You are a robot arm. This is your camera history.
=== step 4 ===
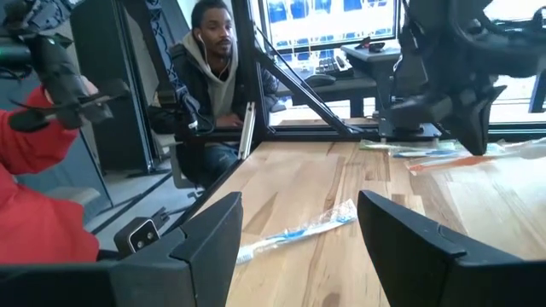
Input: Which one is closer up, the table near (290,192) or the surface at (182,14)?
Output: the table near (290,192)
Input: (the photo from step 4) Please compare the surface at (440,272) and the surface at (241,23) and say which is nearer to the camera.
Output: the surface at (440,272)
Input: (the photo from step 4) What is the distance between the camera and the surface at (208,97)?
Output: around 50.8 inches
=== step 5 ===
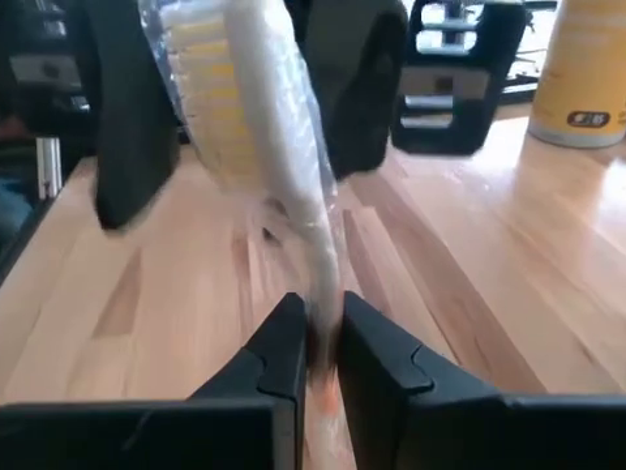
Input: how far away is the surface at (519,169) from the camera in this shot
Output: around 19.3 inches
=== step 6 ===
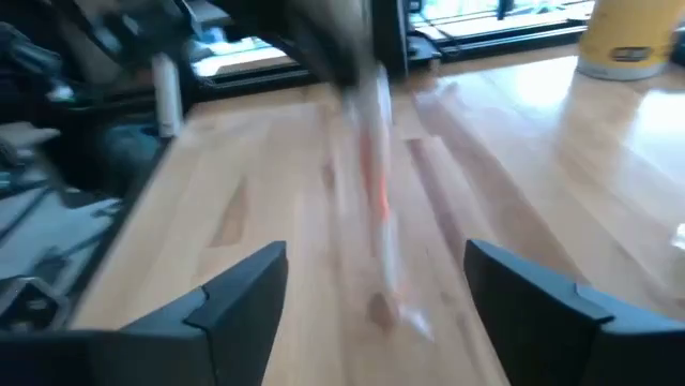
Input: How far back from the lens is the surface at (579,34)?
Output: around 22.8 inches
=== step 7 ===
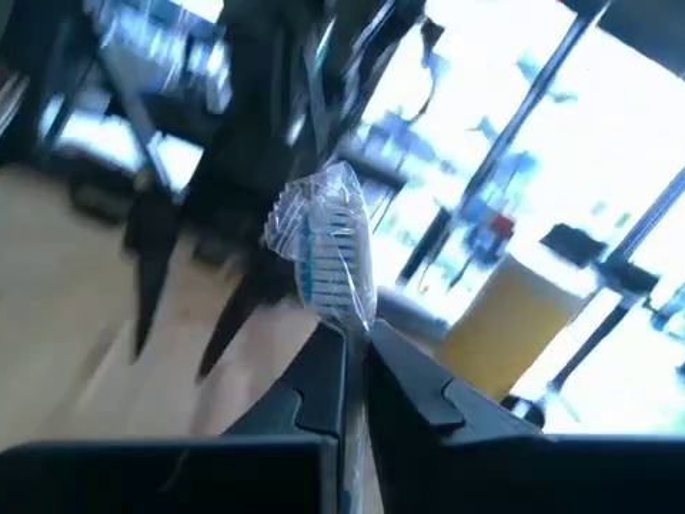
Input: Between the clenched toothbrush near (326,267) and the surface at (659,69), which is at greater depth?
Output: the surface at (659,69)
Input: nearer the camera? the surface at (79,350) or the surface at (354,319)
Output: the surface at (354,319)
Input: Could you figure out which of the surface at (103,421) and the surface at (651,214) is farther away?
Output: the surface at (651,214)
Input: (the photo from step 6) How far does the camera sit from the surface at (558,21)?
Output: around 24.5 inches
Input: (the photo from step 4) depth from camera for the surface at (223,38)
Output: around 46.6 inches
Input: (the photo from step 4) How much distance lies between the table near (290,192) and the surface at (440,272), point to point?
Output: around 17.1 inches
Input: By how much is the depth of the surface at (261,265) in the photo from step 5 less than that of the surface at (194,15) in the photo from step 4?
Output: 32.2 inches
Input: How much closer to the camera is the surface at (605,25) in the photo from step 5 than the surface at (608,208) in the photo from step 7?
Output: 127.8 inches
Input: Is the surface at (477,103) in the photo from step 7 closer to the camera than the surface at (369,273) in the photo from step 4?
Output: nope
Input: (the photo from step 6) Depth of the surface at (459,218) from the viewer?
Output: around 12.3 inches
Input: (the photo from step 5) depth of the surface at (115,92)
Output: around 4.2 inches
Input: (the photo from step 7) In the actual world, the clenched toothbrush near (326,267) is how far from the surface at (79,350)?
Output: around 13.9 inches
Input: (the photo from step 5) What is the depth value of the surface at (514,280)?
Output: around 13.6 inches
